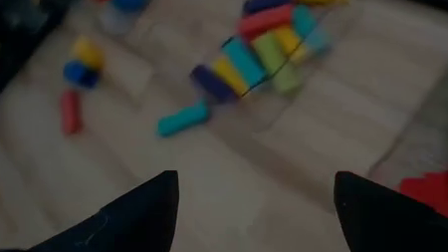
The gripper lines up with the blue block at (262, 2) by moving to the right.
The vertical direction in the picture that takes the blue block at (262, 2) to the long yellow-green plastic brick at (280, 67) is down.
Increasing the gripper's distance from the long yellow-green plastic brick at (280, 67) requires a lateral move to the left.
